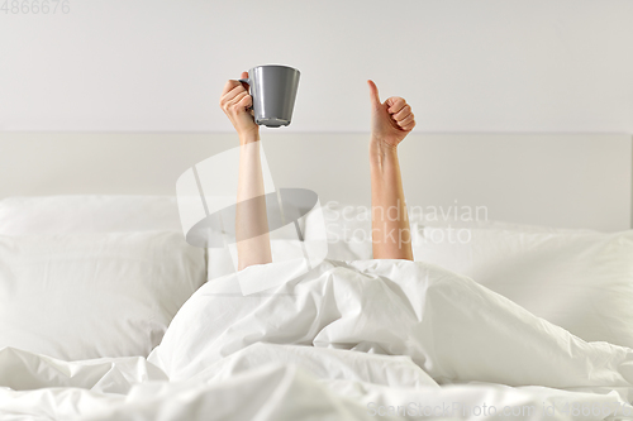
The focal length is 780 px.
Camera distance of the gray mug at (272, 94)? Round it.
1.3m
